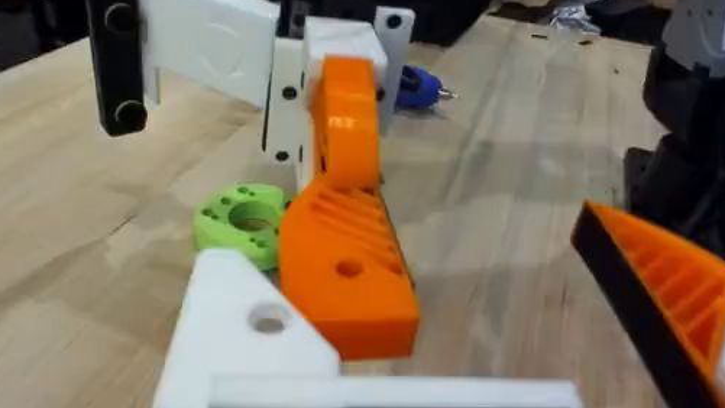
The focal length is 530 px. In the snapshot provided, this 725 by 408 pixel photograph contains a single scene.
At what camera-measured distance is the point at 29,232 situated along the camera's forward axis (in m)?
0.398

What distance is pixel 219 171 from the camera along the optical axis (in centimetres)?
48.6

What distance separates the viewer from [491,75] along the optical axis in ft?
2.360

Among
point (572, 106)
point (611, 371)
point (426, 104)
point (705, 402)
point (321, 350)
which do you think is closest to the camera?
point (321, 350)

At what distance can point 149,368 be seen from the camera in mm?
317

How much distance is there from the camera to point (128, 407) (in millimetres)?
296

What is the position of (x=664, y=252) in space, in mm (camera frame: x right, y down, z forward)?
(104, 17, 188)

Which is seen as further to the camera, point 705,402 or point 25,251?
point 25,251

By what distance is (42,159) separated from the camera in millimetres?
474

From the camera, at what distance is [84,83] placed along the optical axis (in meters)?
0.602

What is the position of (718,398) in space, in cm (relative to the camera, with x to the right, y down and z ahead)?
(10.1, 5.5, 15.6)

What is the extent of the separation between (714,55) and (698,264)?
0.874 ft

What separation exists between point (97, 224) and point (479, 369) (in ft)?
1.009

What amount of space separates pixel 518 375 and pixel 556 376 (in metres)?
0.024

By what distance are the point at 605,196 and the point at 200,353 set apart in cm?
48.2

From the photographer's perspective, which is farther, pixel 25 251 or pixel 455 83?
pixel 455 83

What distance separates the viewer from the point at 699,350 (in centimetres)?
16.7
